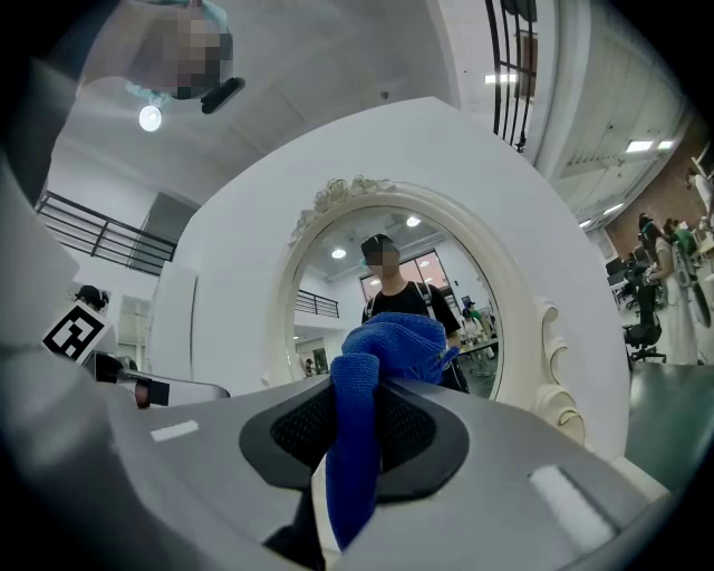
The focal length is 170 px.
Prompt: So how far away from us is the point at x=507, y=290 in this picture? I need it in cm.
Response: 20 centimeters

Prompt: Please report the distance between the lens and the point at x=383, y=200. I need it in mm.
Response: 346 millimeters

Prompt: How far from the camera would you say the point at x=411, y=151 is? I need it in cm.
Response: 39 centimeters

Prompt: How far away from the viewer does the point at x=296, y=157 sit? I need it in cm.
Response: 67 centimeters

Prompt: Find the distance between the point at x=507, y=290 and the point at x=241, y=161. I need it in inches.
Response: 195 inches

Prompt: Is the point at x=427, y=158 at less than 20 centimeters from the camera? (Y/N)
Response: N

